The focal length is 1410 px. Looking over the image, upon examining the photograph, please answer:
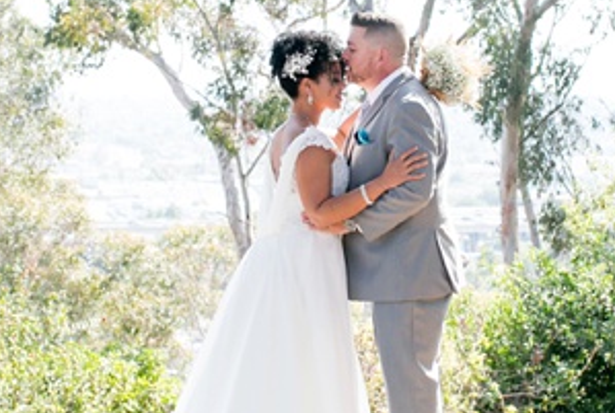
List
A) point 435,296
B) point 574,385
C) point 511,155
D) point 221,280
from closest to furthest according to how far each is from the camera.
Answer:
point 435,296 < point 574,385 < point 511,155 < point 221,280

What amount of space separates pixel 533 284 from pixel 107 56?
10.2 m

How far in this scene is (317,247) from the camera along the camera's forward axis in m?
3.68

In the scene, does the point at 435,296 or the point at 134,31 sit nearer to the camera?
the point at 435,296

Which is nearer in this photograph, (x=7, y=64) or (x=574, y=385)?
(x=574, y=385)

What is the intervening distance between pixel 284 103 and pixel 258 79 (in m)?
1.45

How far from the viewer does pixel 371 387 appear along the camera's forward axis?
21.6 feet

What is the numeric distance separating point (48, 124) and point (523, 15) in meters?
5.78

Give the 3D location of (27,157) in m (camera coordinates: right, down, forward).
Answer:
(-3.35, -0.60, 17.05)

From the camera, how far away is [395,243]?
3.62 metres

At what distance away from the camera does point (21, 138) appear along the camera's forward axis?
16864 millimetres

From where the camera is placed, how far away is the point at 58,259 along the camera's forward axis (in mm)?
17635

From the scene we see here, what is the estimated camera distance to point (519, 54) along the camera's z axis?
1558 cm

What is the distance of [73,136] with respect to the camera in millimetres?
17422

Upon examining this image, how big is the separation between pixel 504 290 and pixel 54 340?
2.34 meters

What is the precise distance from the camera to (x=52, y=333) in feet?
22.0

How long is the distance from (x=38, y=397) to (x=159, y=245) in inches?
531

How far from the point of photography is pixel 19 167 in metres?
17.0

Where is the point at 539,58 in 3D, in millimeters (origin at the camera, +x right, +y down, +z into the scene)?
(2715, -1727, 16337)

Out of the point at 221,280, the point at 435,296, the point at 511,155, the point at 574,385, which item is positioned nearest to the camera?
the point at 435,296

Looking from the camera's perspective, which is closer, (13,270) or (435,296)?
(435,296)

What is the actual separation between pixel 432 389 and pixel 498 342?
3551mm

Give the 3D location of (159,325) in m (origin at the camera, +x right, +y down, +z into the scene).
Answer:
(-1.89, 1.52, 18.24)
